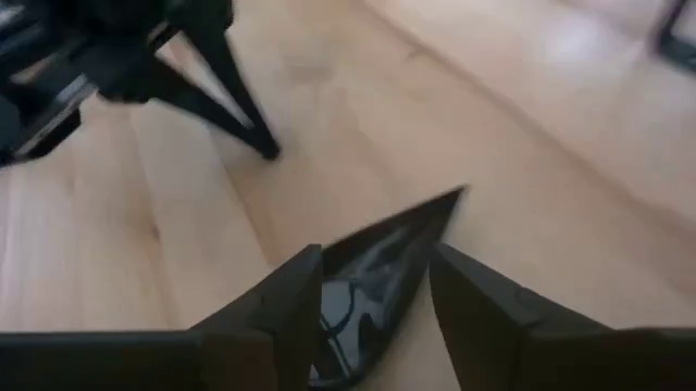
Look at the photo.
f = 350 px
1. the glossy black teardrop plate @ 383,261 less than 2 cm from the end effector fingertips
No.
